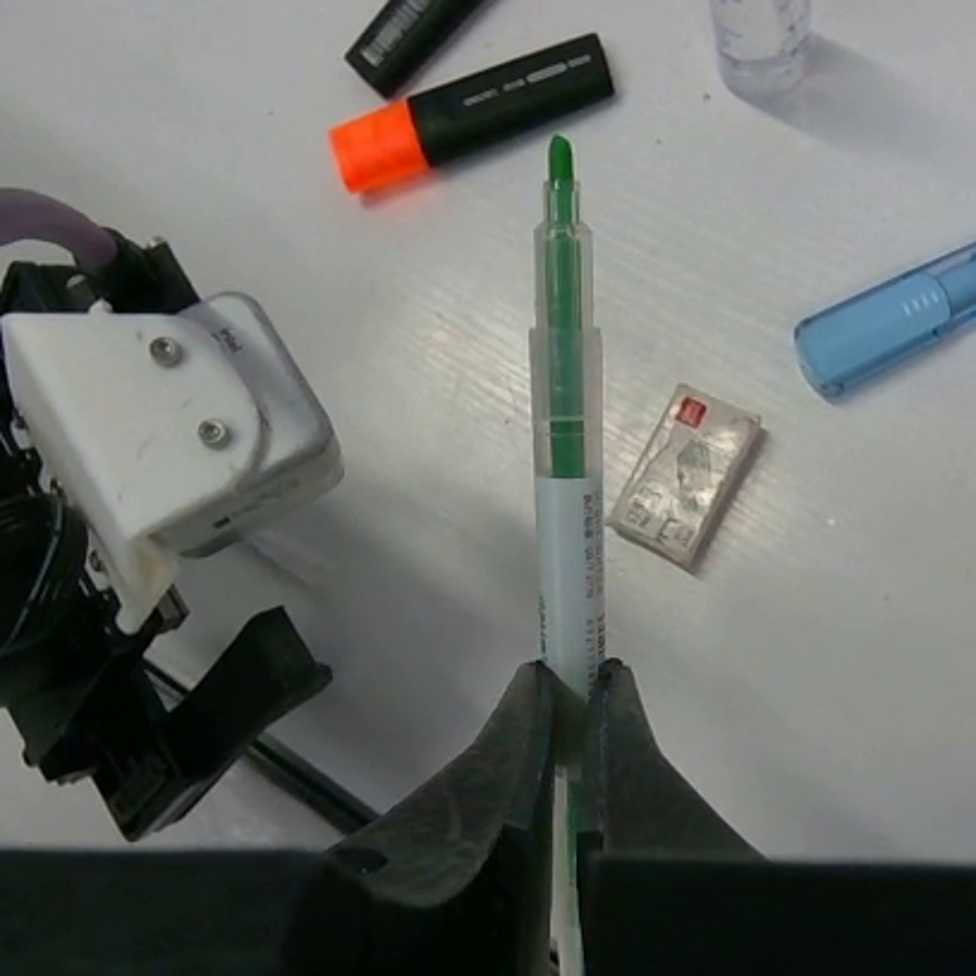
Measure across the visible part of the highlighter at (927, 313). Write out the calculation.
Physical size ≈ 2.4 cm
Opposite edges: (908, 274), (941, 340)
Size in pixels = √((941 − 908)² + (340 − 274)²) = 74 px
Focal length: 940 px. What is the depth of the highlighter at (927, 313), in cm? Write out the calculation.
Distance from the camera = focal length × physical size / size in pixels = 940 × 2.4 / 74 = 30.5 cm
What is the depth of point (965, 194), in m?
0.312
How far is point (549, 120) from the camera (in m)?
0.339
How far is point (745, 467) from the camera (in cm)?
31.9
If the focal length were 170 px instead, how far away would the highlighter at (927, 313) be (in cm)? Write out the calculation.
Distance from the camera = focal length × physical size / size in pixels = 170 × 2.4 / 74 = 5.5 cm
